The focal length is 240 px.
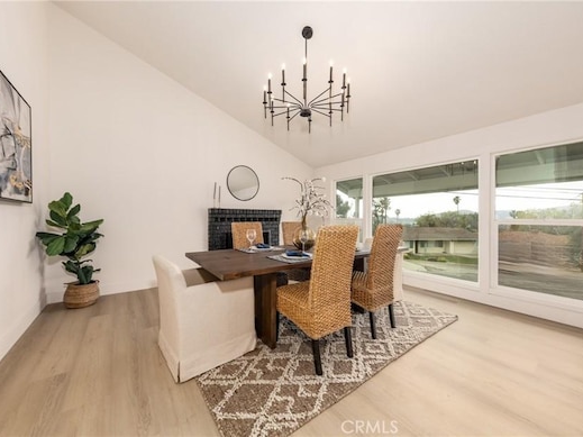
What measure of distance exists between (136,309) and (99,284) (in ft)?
2.97

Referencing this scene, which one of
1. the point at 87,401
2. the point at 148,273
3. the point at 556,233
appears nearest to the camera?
the point at 87,401

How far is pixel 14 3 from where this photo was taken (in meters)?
1.96

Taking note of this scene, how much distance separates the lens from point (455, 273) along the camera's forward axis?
12.0ft

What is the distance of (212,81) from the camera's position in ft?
11.6

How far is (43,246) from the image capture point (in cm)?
269

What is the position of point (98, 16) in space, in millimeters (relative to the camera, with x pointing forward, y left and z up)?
(2862, 2440, 2538)

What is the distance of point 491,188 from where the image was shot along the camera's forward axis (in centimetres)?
318

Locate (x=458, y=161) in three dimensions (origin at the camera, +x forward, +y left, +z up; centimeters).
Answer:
(349, -228, 79)

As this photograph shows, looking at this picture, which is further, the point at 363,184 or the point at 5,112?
the point at 363,184

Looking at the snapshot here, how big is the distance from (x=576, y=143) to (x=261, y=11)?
3.50m

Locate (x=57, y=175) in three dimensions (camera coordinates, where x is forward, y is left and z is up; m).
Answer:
(2.88, 3.00, 0.55)

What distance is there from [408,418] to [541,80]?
10.2 feet

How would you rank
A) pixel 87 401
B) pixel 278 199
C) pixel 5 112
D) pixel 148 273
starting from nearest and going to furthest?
pixel 87 401 → pixel 5 112 → pixel 148 273 → pixel 278 199

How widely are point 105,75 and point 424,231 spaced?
528cm

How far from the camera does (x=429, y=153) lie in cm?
370

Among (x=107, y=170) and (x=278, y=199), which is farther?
(x=278, y=199)

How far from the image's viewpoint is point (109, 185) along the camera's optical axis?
3.21 m

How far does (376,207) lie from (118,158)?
434 cm

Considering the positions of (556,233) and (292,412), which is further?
(556,233)

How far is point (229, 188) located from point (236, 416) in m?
3.49

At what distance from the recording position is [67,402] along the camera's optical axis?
132 centimetres

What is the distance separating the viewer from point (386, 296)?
7.46 feet
